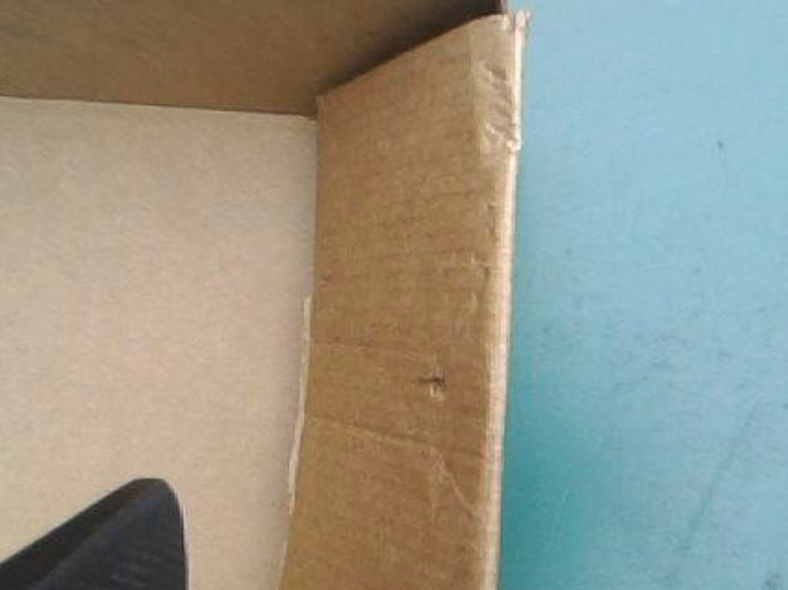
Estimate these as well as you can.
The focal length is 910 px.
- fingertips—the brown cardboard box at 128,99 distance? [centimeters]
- Approximately 22.8 centimeters.
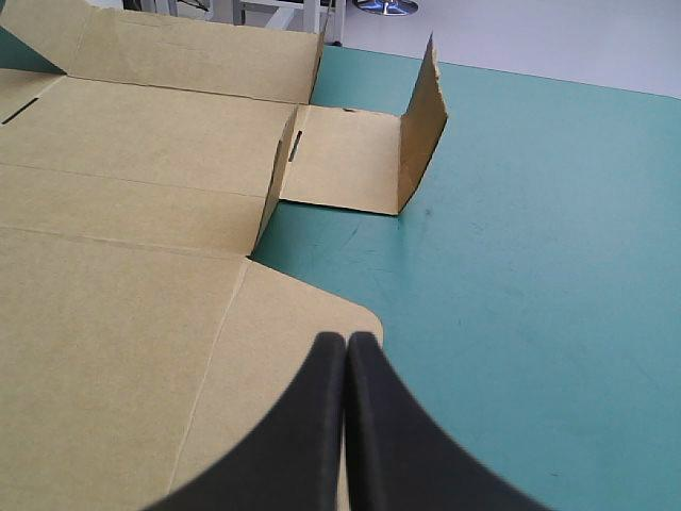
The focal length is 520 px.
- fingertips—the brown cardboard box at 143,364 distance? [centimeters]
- Approximately 22.4 centimeters.
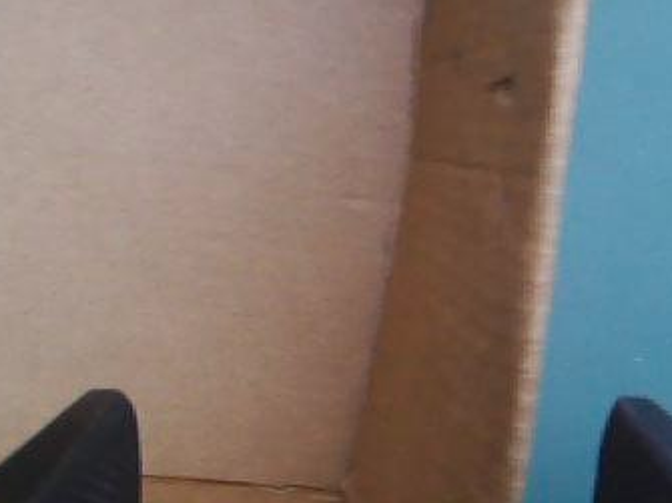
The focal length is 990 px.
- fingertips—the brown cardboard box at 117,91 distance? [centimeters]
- Approximately 15.1 centimeters.
